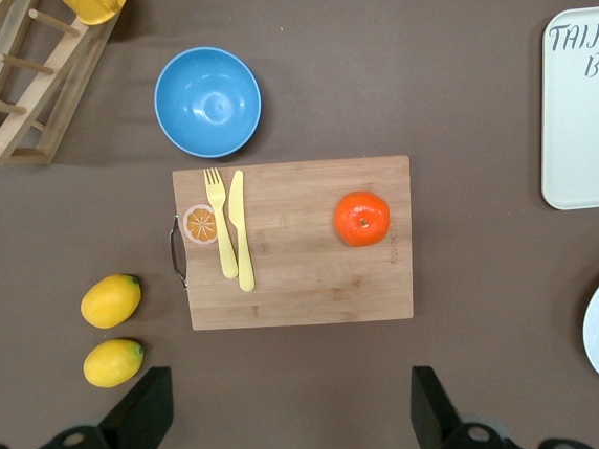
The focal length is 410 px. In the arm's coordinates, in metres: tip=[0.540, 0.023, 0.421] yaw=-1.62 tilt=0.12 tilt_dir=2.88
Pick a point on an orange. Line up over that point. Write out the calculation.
Orange: at (362, 212)
Spot straight below the gripper: (318, 204)
Gap right in the picture ≈ 0.057 m
Gap up in the picture ≈ -0.003 m
Picture right, in the arm's axes = (cos(yaw), sin(yaw)) = (cos(-1.62), sin(-1.62)) = (-0.049, -0.999)
Picture up, in the arm's axes = (-sin(yaw), cos(yaw)) = (0.999, -0.049)
Move = gap right × picture right + gap up × picture up = 0.057 × (-0.049, -0.999) + (-0.003) × (0.999, -0.049) = (-0.006, -0.057) m
Target = tip + move = (0.540, 0.023) + (-0.006, -0.057) = (0.534, -0.034) m
Distance to move = √((-0.006)² + (-0.057)²) = 0.057 m
Already lined up (within 0.02 m)? 0.057 ≥ 0.02, so no
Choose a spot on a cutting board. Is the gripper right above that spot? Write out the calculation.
Cutting board: at (313, 279)
Spot straight below the gripper: (318, 204)
Gap right in the picture ≈ -0.011 m
Gap up in the picture ≈ -0.111 m
Picture right, in the arm's axes = (cos(yaw), sin(yaw)) = (cos(-1.62), sin(-1.62)) = (-0.049, -0.999)
Picture up, in the arm's axes = (-sin(yaw), cos(yaw)) = (0.999, -0.049)
Move = gap right × picture right + gap up × picture up = -0.011 × (-0.049, -0.999) + (-0.111) × (0.999, -0.049) = (-0.110, 0.016) m
Target = tip + move = (0.540, 0.023) + (-0.110, 0.016) = (0.430, 0.039) m
Distance to move = √((-0.110)² + 0.016²) = 0.111 m
Lined up (within 0.02 m)? 0.111 ≥ 0.02, so no
